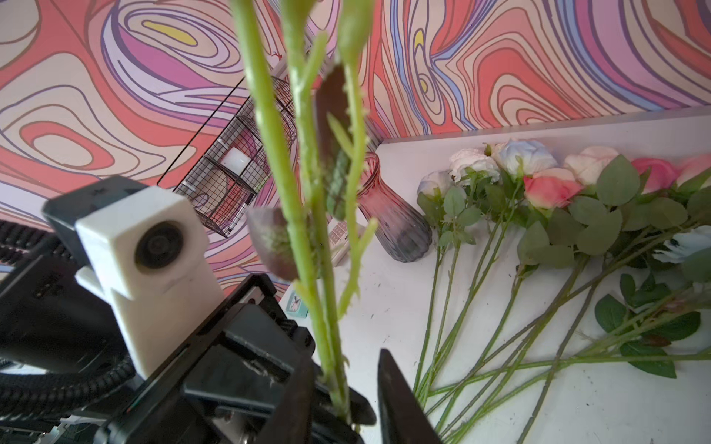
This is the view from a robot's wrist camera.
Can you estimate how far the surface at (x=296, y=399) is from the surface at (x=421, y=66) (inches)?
About 27.2 inches

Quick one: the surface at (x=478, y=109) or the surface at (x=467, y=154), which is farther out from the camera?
The surface at (x=478, y=109)

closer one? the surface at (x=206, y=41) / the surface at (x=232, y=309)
The surface at (x=232, y=309)

